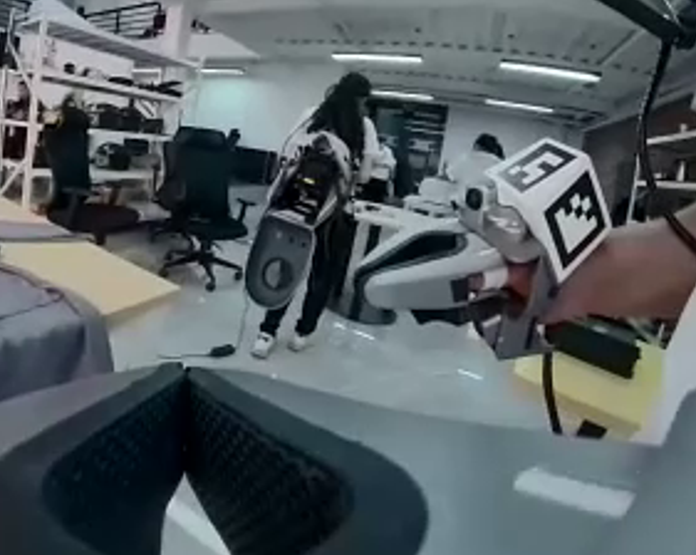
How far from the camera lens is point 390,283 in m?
0.297

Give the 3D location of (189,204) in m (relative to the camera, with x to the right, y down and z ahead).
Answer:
(-1.195, -0.547, 2.692)

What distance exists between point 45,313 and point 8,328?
81 millimetres

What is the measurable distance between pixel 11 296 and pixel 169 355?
4.461 feet

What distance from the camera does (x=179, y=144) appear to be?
8.596ft

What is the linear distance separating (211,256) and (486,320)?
8.720 feet

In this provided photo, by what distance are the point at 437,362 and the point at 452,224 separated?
2340 millimetres

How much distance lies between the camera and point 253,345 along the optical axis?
7.020ft

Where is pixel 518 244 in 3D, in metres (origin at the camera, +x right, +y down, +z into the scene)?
(0.125, -0.020, 0.291)

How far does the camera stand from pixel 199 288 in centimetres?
255.6

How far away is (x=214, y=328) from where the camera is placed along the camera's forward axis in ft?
7.051

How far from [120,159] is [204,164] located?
1010 mm

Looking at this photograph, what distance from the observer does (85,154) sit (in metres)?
1.978

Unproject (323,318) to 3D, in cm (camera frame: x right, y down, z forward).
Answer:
(-16.3, 28.4, 272.3)

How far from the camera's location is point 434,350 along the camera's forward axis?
8.889 ft

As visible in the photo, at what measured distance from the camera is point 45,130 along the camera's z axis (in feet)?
5.330

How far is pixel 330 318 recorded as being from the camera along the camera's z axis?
2738mm
